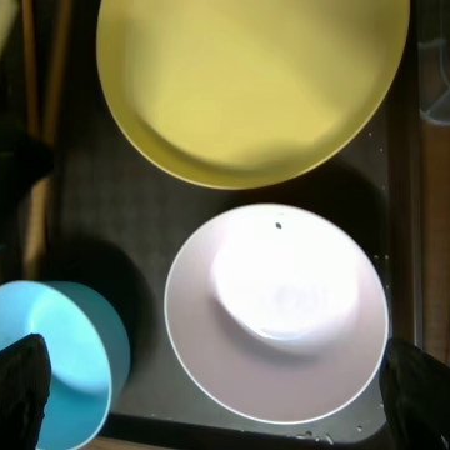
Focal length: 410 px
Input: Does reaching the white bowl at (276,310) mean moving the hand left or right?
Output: Right.
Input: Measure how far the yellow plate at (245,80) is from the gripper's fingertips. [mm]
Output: About 203 mm straight-line.
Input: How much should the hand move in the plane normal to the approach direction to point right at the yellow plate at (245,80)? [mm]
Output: The gripper should go 21 mm to the right and 47 mm up.
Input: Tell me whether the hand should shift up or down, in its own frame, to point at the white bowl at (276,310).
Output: In the gripper's own frame, the vertical direction toward the white bowl at (276,310) is down.
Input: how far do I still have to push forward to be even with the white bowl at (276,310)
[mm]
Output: Approx. 141 mm.
